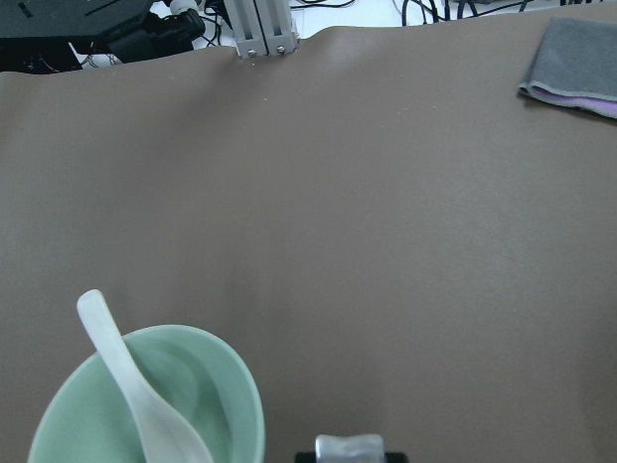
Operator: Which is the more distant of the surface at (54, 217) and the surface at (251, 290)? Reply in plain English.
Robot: The surface at (54, 217) lies farther out.
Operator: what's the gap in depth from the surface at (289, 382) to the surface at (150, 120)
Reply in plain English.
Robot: Looks like 18.2 centimeters.
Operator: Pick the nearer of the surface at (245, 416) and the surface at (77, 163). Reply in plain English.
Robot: the surface at (245, 416)
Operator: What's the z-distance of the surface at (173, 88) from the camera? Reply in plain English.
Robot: Roughly 52.0 centimeters.
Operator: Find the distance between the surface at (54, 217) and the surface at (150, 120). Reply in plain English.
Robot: Approximately 14.0 centimeters.
